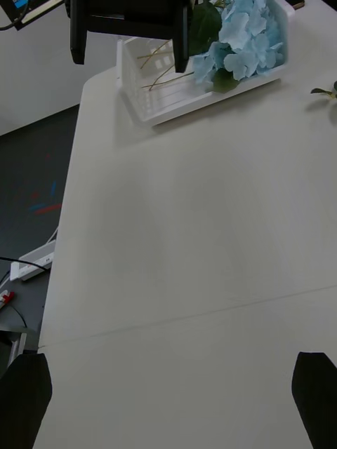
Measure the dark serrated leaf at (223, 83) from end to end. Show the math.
True size ≈ 4.5 cm
Edges: (219, 92), (230, 72)
Size in pixels = sqrt((230 - 219)^2 + (92 - 72)^2) = 23 px
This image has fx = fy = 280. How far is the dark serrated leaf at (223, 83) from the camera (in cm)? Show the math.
Distance from the camera = focal length * true size / size in pixels = 280 * 4.5 / 23 = 54.8 cm
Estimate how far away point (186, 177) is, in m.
0.535
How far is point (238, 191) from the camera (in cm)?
47.4
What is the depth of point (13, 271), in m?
1.597
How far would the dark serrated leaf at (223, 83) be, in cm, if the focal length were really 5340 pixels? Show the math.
Distance from the camera = focal length * true size / size in pixels = 5340 * 4.5 / 23 = 1044.8 cm
